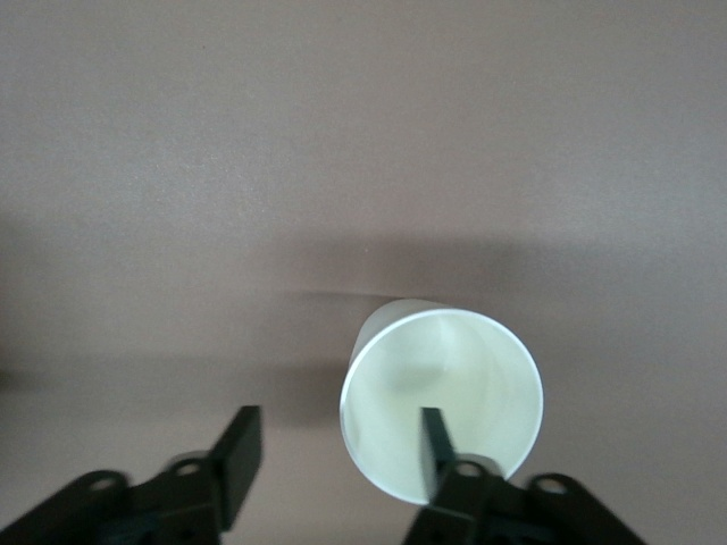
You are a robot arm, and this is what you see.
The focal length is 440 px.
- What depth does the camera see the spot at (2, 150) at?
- about 0.22 metres
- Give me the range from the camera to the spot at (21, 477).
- about 0.24 metres
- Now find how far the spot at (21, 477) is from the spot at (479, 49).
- about 0.34 metres
